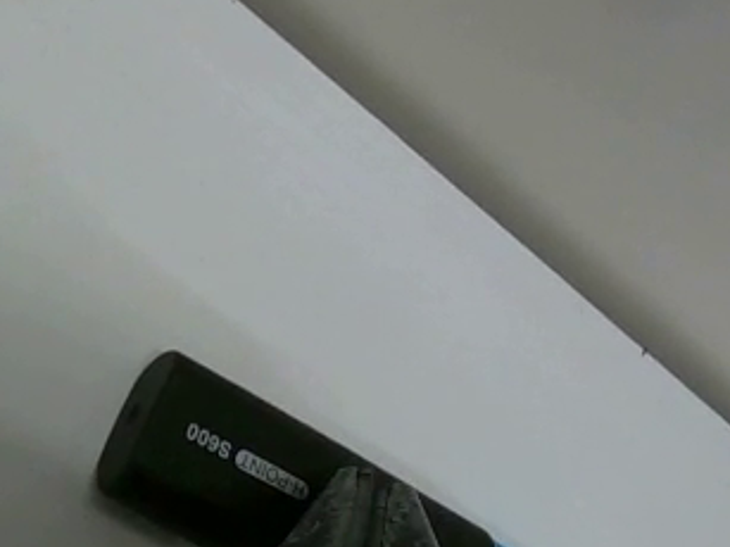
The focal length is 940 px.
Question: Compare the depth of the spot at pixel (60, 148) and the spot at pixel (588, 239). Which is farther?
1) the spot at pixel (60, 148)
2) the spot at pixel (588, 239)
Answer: 2

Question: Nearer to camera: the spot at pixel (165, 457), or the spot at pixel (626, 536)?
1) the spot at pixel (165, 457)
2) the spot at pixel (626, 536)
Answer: 1

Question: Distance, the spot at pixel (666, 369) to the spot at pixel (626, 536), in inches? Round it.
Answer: 2 inches

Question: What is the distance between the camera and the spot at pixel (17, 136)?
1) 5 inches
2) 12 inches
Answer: 1

